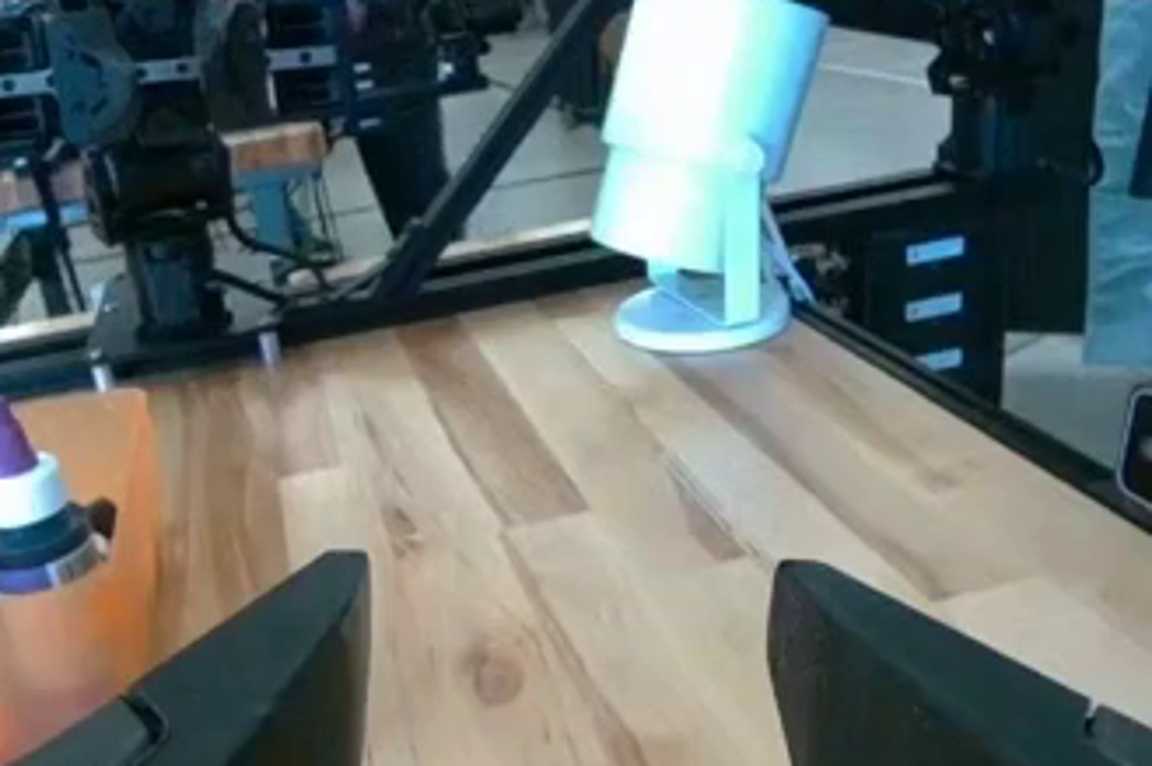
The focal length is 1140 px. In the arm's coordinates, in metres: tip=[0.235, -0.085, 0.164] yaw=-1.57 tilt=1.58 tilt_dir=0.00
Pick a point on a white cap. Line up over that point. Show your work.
White cap: pixel (15, 498)
Going straight down, the gripper lands: below the picture
Error right in the picture ≈ -0.172 m
Error up in the picture ≈ 0.233 m
Picture right, in the arm's axes = (cos(yaw), sin(yaw)) = (cos(-1.57), sin(-1.57)) = (0.001, -1.000)
Picture up, in the arm's axes = (-sin(yaw), cos(yaw)) = (1.000, 0.001)
Move = error right × picture right + error up × picture up = -0.172 × (0.001, -1.000) + 0.233 × (1.000, 0.001) = (0.233, 0.172) m
Target = tip + move = (0.235, -0.085) + (0.233, 0.172) = (0.468, 0.087) m
Length of the move = √(0.233² + 0.172²) = 0.290 m
Already lined up (within 0.02 m)? 0.290 ≥ 0.02, so no
